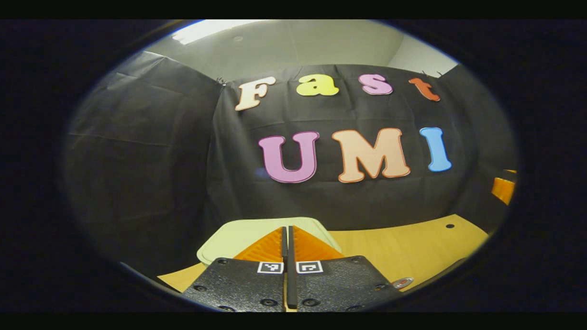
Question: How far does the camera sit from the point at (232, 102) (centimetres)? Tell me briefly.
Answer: It's about 90.5cm away.

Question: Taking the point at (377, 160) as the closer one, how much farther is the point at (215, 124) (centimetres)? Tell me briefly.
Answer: Looks like 25.8cm.

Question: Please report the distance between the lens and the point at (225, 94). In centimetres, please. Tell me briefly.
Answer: About 94.4cm from the camera.

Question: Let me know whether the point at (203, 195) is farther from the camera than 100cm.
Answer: No.

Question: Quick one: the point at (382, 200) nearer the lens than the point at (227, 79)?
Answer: Yes.

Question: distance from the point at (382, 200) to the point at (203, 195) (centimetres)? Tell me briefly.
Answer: About 96.0cm apart.

